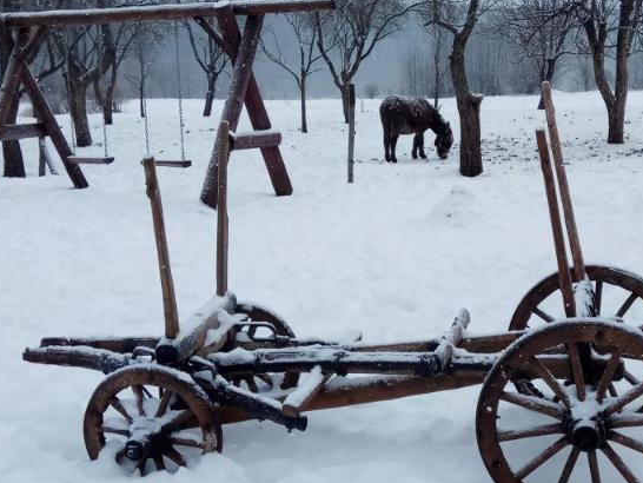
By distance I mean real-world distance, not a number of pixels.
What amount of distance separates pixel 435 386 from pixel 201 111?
1131 inches

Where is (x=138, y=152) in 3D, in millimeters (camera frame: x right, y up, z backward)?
(-4035, 1972, -18401)

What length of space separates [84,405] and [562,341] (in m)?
2.97

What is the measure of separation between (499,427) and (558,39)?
1527 cm

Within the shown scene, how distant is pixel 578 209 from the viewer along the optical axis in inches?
329

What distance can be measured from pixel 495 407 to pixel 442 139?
12.0 m

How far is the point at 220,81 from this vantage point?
5637 centimetres

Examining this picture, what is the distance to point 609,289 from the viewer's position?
5.89 meters

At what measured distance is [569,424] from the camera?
3.16m

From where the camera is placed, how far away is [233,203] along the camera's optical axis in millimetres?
10078

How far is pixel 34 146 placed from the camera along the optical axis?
65.2 ft

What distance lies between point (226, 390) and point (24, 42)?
8430 millimetres

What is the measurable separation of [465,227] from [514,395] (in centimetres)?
492

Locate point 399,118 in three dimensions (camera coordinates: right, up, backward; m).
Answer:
(1.46, 2.24, -14.47)

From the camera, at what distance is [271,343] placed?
4.30m

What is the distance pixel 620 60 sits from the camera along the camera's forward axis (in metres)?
15.9

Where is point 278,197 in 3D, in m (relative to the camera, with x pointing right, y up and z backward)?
(-0.52, 0.56, -10.26)

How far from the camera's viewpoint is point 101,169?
1395 centimetres
